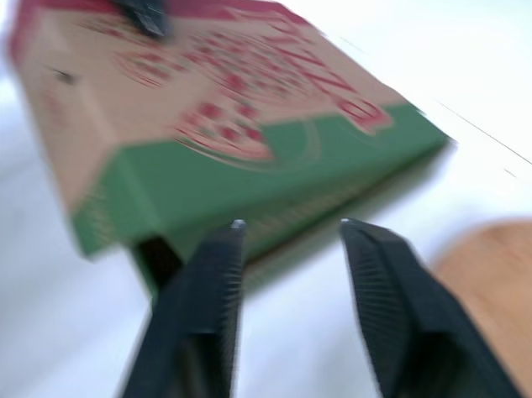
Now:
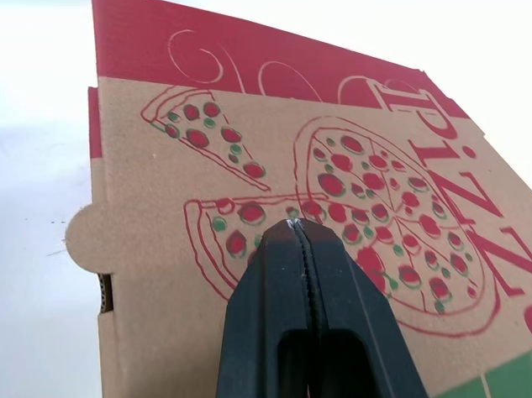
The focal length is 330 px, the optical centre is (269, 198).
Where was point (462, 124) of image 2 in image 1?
[304, 28]
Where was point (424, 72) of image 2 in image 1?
[273, 4]
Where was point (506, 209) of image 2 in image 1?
[333, 64]
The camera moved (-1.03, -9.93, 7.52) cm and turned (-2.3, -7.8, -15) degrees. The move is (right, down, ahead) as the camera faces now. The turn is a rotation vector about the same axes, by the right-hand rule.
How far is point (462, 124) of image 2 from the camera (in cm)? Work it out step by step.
In image 1: (304, 28)
Lens distortion: small
With the camera's turn undone = (304, 28) rotated by (2.3, 7.8, 15) degrees = (399, 27)
Disparity in y = 27 − 124 = -97 px
Pixels from centre = 27 − 198 = -171 px
Depth = (focal length × move down − pixels from centre × move ahead) / disparity = (330 × (-9.93) − (-171) × 7.52) / (-97) = (-3276.9 − (-1285.92)) / (-97) = -1990.98 / (-97) = 20.5 cm
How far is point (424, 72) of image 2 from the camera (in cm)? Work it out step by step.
In image 1: (273, 4)
Lens distortion: small
With the camera's turn undone = (273, 4) rotated by (2.3, 7.8, 15) degrees = (373, -5)
Disparity in y = -5 − 72 = -77 px
Pixels from centre = -5 − 198 = -203 px
Depth = (focal length × move down − pixels from centre × move ahead) / disparity = (330 × (-9.93) − (-203) × 7.52) / (-77) = (-3276.9 − (-1526.56)) / (-77) = -1750.34 / (-77) = 22.7 cm
